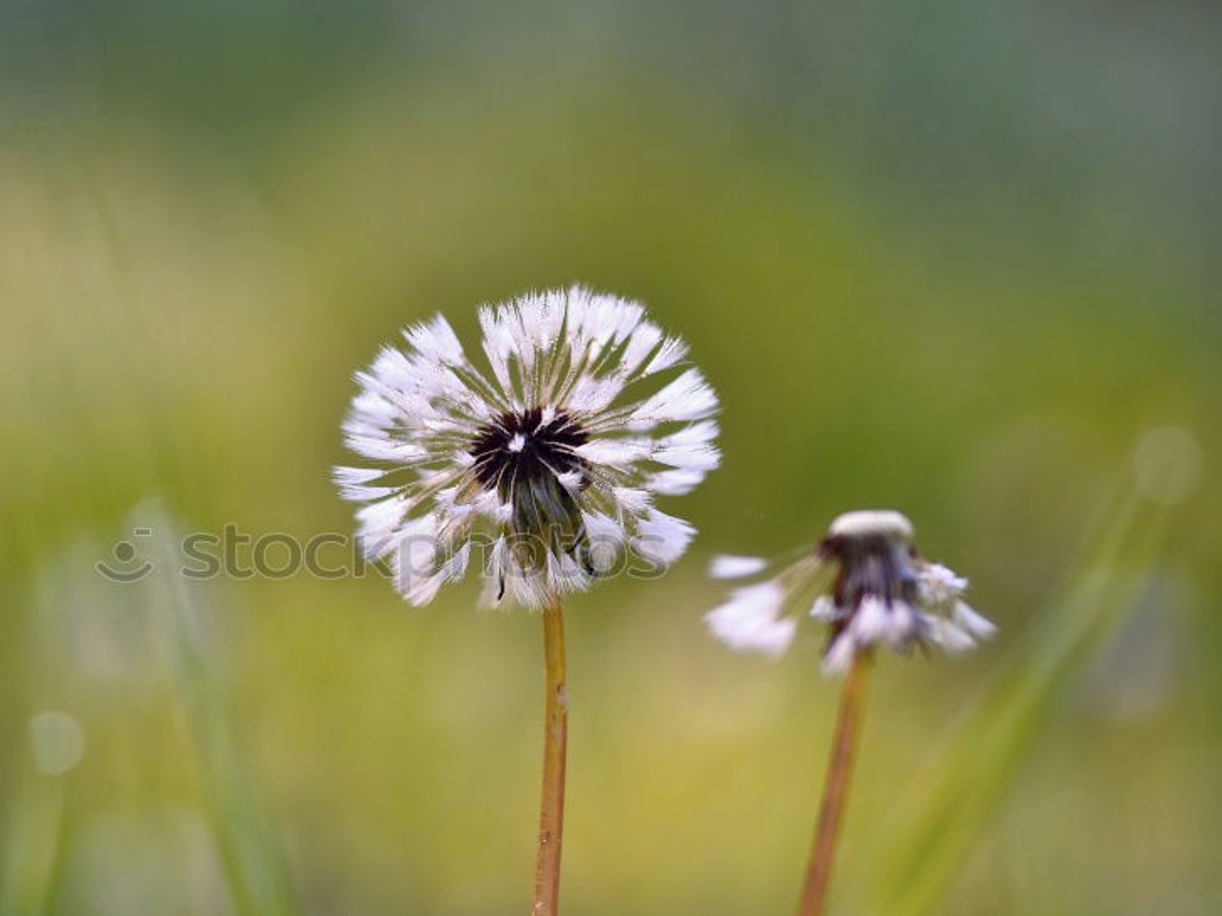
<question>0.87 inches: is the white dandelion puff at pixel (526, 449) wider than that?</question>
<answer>Yep.</answer>
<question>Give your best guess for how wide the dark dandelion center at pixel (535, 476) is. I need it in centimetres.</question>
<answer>1.0 centimetres.</answer>
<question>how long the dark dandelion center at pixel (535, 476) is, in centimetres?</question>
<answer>1.5 centimetres.</answer>
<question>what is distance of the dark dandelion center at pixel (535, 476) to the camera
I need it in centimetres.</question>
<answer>22.3 centimetres.</answer>
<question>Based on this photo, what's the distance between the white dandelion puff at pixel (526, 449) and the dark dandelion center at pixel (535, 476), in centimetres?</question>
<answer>0.3 centimetres.</answer>
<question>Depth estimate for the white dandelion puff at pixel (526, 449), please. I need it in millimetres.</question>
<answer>223 millimetres.</answer>
